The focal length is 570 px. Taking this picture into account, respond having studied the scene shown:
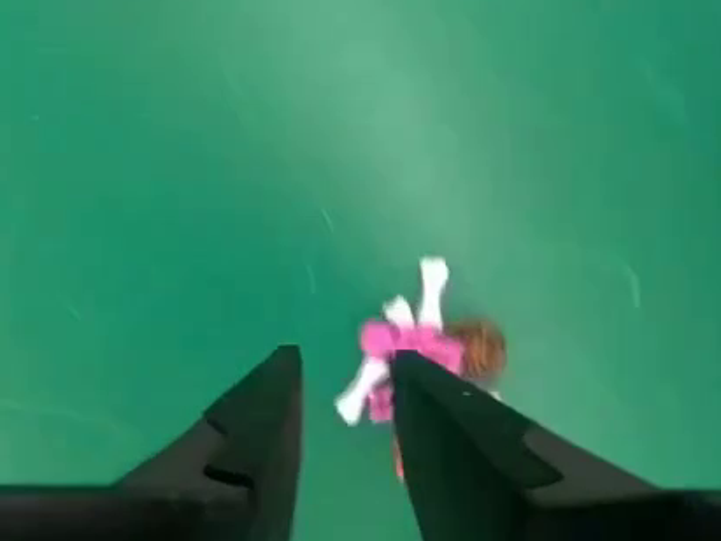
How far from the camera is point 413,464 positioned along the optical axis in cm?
9.3

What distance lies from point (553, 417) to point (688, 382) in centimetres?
4.9

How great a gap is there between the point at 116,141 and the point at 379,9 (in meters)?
0.11

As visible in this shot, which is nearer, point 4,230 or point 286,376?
point 286,376

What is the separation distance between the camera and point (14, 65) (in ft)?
0.66

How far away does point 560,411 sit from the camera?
0.696ft

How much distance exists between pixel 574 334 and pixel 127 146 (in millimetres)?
176

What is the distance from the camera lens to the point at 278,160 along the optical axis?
0.677 ft

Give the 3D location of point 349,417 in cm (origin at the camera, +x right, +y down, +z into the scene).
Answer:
(-0.4, 5.3, 20.6)

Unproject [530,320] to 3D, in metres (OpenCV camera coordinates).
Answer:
(0.060, 0.018, 0.211)

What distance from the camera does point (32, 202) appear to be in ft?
0.67

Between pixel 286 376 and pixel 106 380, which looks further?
pixel 106 380

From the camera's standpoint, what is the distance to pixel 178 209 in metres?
0.20

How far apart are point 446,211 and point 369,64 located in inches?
2.35

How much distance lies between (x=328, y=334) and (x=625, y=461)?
115 mm

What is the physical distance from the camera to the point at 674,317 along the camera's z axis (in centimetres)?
21.3

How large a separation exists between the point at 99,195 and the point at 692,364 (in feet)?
0.73

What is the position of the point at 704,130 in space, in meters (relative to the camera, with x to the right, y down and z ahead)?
(0.119, -0.049, 0.211)

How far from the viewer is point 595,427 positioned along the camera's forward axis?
213 millimetres

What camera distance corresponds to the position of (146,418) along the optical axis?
0.678 ft
